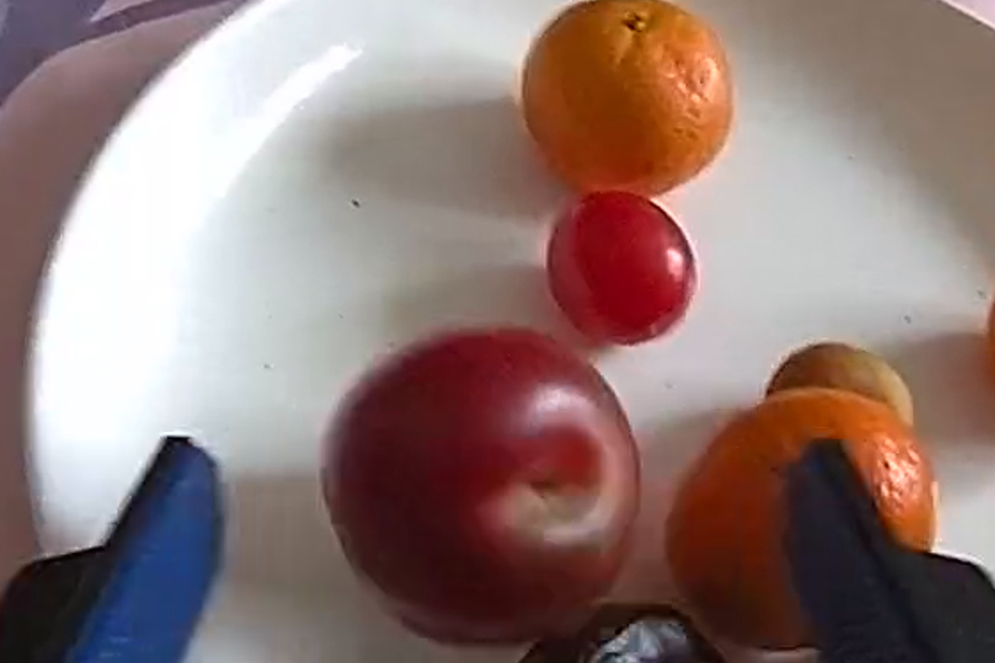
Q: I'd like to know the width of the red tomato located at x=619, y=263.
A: 1.1 inches
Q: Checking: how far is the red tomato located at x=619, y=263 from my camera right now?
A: 8.2 inches
